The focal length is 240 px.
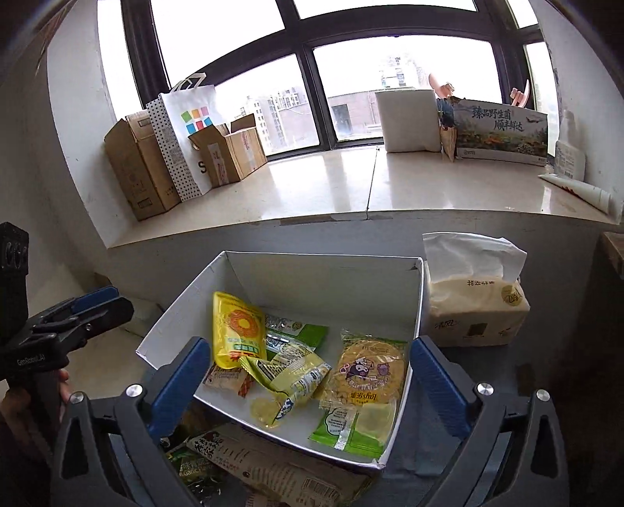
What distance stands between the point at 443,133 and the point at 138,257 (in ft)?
2.993

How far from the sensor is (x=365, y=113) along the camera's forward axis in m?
0.690

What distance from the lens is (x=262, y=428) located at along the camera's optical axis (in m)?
0.235

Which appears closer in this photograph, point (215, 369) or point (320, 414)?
point (320, 414)

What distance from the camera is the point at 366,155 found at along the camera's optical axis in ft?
1.965

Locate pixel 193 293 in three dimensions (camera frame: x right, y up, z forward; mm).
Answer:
(-160, -33, 310)

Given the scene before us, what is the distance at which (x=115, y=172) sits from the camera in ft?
2.133

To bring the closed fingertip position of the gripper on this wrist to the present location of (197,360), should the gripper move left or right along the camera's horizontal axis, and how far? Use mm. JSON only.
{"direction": "left", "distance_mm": 49}

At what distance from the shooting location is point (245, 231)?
0.416m

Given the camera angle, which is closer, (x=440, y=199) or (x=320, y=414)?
(x=320, y=414)

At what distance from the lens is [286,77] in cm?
66.1

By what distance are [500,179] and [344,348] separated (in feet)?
1.420

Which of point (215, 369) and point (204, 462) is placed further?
point (215, 369)

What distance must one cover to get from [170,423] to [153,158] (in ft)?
2.747

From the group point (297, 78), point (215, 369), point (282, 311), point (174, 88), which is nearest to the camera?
point (215, 369)

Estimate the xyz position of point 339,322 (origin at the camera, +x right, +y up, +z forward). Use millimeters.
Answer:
(45, -75, 337)

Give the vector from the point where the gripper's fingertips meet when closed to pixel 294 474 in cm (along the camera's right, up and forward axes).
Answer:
(-1.3, -14.0, 2.2)

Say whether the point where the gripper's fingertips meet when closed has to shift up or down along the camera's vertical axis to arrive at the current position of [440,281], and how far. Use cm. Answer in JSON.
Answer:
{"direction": "up", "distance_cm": 2.4}

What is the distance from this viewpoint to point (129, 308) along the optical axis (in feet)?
0.442

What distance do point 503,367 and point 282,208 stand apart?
426 mm

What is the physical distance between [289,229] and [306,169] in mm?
300

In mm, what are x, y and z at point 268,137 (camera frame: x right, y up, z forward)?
(-155, 528, 844)

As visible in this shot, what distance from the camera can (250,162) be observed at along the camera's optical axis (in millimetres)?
752

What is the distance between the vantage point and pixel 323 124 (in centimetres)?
73.3

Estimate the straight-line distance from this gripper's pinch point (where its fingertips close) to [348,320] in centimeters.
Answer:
21.4

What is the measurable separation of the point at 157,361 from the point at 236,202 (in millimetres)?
393

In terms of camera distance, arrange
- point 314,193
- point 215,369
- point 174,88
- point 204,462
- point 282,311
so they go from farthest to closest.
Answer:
point 174,88 → point 314,193 → point 282,311 → point 215,369 → point 204,462
